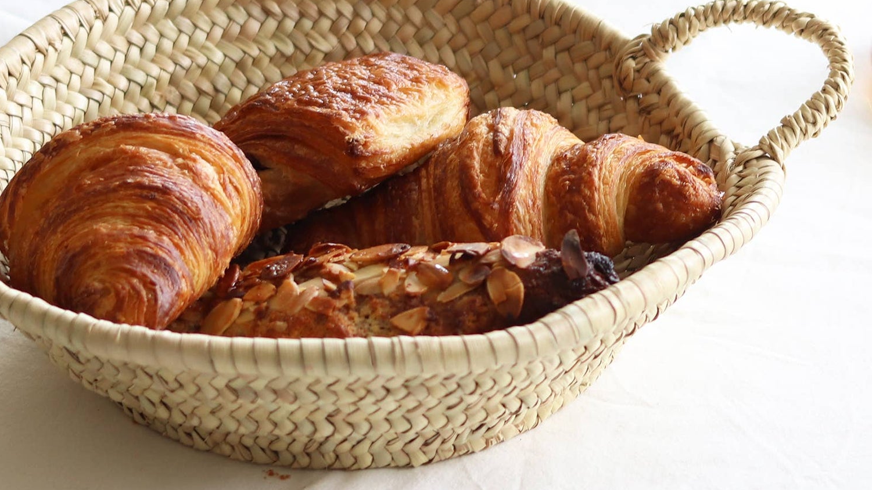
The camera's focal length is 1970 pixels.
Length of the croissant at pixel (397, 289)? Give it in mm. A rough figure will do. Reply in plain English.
Along its longest axis, the croissant at pixel (397, 289) measures 139 mm.
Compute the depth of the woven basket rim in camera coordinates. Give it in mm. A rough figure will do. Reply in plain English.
Along the camera's viewing axis, the woven basket rim is 569 mm out.
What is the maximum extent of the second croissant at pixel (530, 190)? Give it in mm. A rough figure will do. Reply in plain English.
End to end, the second croissant at pixel (530, 190) spans about 143 mm.
